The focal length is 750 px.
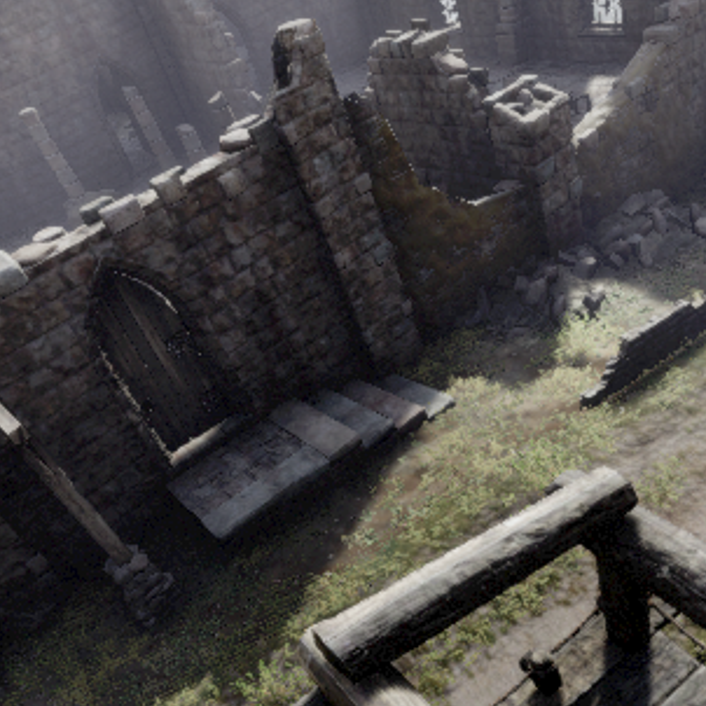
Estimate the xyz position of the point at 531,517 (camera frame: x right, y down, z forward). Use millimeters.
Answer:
(1229, 1132, 4868)

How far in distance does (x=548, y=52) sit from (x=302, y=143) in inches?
716

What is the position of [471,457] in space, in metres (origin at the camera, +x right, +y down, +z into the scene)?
(2.26, 1.99, 13.70)

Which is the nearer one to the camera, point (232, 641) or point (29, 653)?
point (232, 641)

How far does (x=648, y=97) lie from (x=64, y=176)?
19773 mm

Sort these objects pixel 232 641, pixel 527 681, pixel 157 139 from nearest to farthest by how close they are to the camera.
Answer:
1. pixel 527 681
2. pixel 232 641
3. pixel 157 139

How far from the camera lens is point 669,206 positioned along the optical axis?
19.9 m

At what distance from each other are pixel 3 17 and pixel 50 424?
70.2 ft

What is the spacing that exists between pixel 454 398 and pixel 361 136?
5435mm

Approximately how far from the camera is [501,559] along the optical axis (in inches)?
182

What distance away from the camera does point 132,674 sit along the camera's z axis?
39.5ft

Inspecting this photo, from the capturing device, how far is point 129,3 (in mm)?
31501

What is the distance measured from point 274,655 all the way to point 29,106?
2560 centimetres

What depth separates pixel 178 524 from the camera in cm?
1489

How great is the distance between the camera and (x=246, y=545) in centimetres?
1363

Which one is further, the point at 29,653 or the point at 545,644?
the point at 29,653

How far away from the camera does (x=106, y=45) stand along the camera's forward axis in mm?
31439

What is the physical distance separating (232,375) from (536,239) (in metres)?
8.37

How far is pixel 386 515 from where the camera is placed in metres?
13.2

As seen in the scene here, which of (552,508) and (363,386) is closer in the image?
(552,508)

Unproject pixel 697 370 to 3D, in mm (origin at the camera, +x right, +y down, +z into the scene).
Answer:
(6721, 356, 13771)

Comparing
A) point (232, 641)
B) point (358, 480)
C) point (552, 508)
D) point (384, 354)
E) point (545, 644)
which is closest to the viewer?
point (552, 508)

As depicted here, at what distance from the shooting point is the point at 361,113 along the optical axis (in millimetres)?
15163
